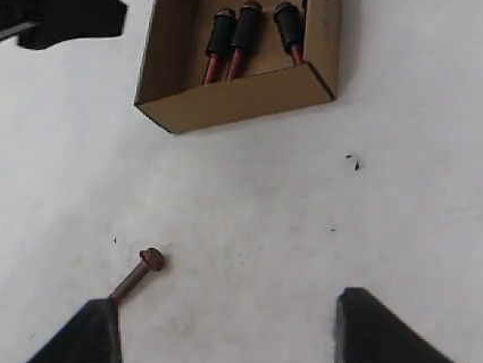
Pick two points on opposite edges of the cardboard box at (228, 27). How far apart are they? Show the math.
Physical size ≈ 15.7 cm
Edges: (150, 27), (339, 27)
Size in pixels = 339 - 150 = 189 px
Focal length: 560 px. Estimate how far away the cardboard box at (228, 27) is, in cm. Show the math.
Depth = focal length · physical size / size in pixels = 560 · 15.7 / 189 = 46.5 cm
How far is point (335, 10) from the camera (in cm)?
42.7
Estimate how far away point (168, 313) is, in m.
0.408
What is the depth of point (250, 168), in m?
0.424
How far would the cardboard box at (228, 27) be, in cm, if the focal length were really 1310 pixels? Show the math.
Depth = focal length · physical size / size in pixels = 1310 · 15.7 / 189 = 108.8 cm
